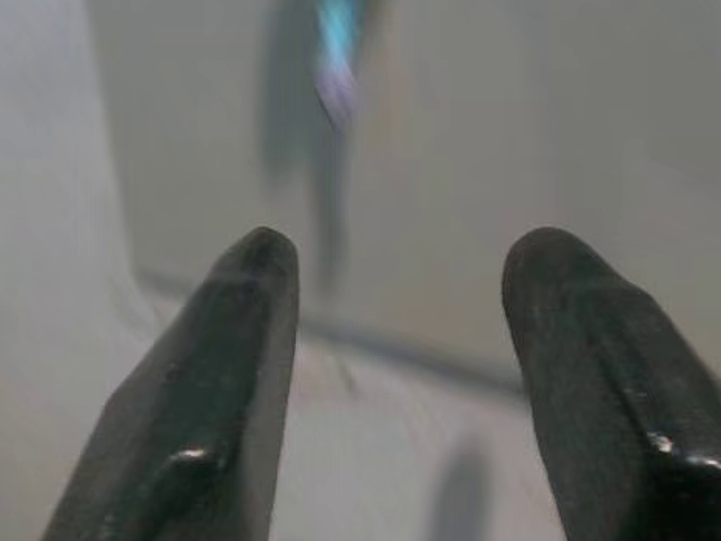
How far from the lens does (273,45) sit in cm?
13.9

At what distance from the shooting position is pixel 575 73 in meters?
0.110

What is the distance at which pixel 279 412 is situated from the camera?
7.7 cm

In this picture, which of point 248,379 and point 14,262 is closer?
point 248,379

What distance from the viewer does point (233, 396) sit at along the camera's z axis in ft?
0.205

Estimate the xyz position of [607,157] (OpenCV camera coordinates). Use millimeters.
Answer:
(44, -20, 112)

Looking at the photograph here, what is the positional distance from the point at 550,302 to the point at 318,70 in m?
0.079

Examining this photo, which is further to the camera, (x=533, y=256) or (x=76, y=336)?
(x=76, y=336)

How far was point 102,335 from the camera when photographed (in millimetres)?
236

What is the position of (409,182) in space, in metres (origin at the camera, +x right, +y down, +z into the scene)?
(0.010, -0.019, 0.135)

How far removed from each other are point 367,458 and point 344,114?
9.7cm

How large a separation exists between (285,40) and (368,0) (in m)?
0.023

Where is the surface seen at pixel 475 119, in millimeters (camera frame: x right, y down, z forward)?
(22, -30, 122)

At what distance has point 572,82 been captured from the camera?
0.111m

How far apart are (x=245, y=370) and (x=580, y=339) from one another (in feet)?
0.124

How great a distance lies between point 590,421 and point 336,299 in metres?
0.098

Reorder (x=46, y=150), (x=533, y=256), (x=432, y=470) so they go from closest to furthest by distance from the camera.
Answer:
(x=533, y=256) < (x=432, y=470) < (x=46, y=150)

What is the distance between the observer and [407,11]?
0.395 ft

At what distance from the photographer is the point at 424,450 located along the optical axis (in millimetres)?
167

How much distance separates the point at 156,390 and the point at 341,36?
0.301ft

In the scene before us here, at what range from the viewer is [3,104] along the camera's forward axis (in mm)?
217

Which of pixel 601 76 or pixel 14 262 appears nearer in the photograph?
pixel 601 76

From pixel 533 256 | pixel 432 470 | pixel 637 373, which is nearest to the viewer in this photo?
pixel 637 373
